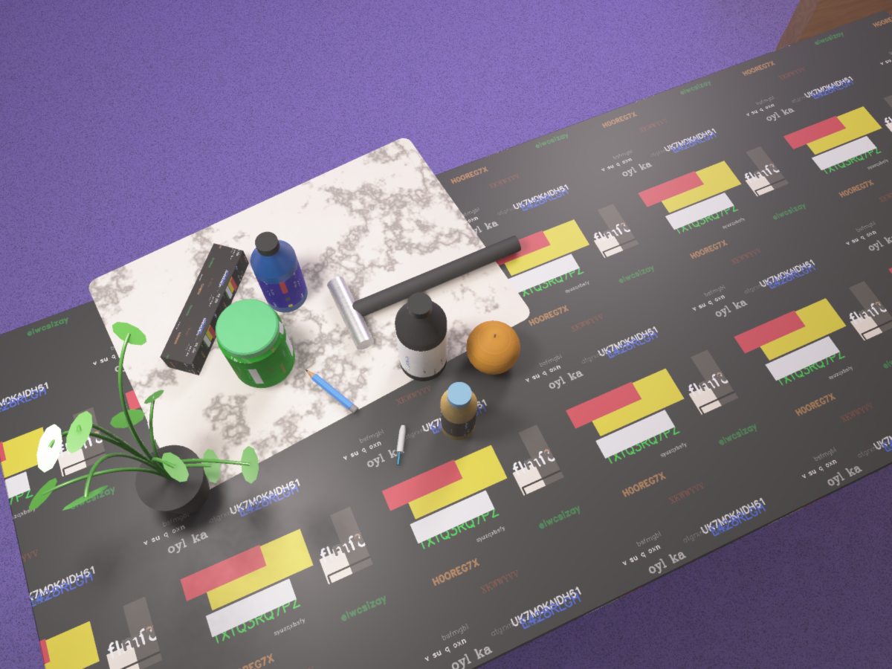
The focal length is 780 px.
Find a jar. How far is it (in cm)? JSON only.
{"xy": [255, 343], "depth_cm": 99.0}
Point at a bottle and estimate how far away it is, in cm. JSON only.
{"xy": [458, 411], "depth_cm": 97.2}
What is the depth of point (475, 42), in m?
2.189
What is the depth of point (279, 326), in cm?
101.8
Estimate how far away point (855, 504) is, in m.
1.643
